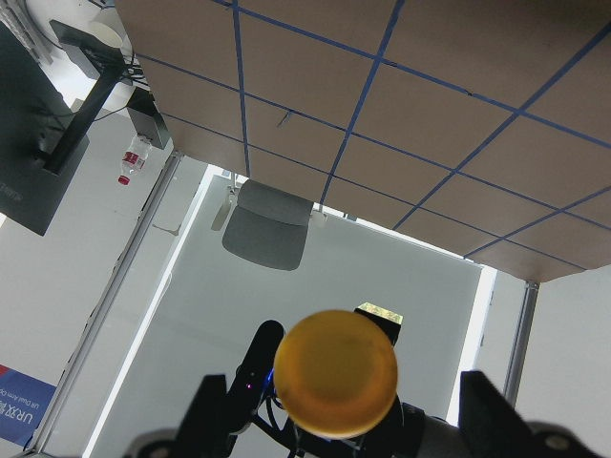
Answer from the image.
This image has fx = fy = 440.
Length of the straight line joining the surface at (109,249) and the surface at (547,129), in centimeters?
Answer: around 221.1 centimeters
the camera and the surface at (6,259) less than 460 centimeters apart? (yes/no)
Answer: yes
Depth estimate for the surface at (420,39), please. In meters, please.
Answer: around 0.633 meters
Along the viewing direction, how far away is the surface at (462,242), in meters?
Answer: around 1.284 meters
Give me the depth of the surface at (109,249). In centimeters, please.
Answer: around 237.0 centimeters
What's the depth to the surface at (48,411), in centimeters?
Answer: around 117.8 centimeters
